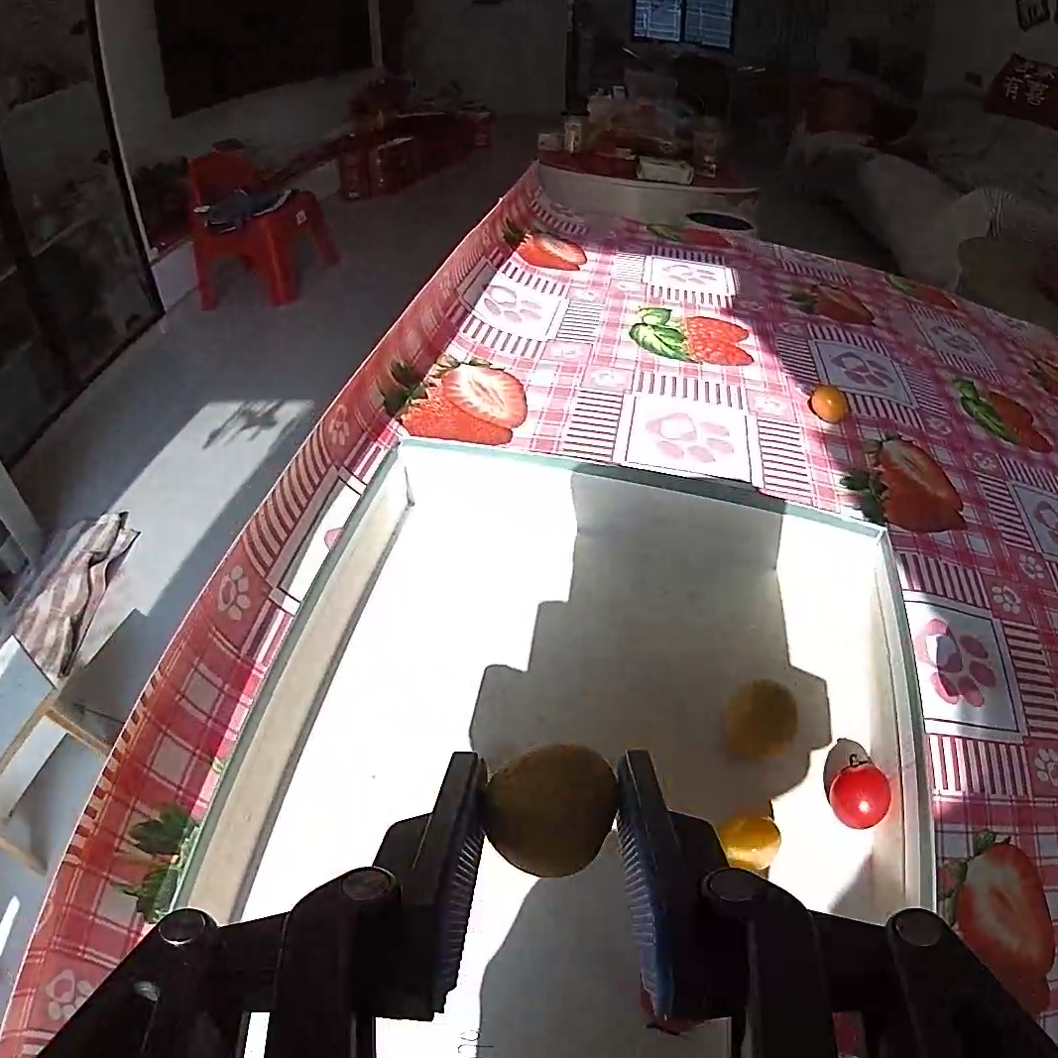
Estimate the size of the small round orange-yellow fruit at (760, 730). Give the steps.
True span ≈ 2.6 cm
Endpoints: (760, 679), (760, 759)
Span in pixels = 759 - 679 = 80 px
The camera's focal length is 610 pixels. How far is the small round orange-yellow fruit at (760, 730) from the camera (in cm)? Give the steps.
Depth = focal length · true span / span in pixels = 610 · 2.6 / 80 = 19.8 cm
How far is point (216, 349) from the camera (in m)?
1.457
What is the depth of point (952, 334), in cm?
43.5
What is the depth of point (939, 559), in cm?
26.1
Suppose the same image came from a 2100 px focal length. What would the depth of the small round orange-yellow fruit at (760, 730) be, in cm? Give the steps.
Depth = focal length · true span / span in pixels = 2100 · 2.6 / 80 = 68.2 cm
